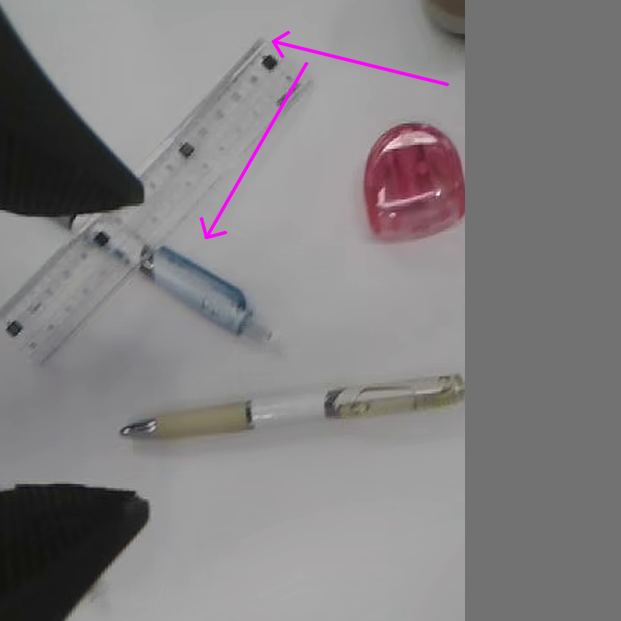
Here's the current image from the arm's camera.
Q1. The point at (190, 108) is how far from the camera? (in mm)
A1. 288 millimetres.

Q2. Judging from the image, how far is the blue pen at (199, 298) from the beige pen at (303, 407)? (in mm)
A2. 62 millimetres.

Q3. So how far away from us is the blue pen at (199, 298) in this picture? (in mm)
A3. 271 millimetres.

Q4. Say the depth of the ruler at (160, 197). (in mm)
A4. 286 millimetres.

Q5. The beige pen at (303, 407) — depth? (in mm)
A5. 261 millimetres.

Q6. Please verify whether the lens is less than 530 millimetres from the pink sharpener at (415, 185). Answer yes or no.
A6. Yes.

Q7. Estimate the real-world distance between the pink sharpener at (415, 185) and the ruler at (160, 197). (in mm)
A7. 107 millimetres.

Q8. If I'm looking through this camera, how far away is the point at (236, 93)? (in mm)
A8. 285 millimetres.

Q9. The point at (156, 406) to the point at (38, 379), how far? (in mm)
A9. 53 millimetres.

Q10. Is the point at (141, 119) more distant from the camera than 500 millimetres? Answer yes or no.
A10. No.

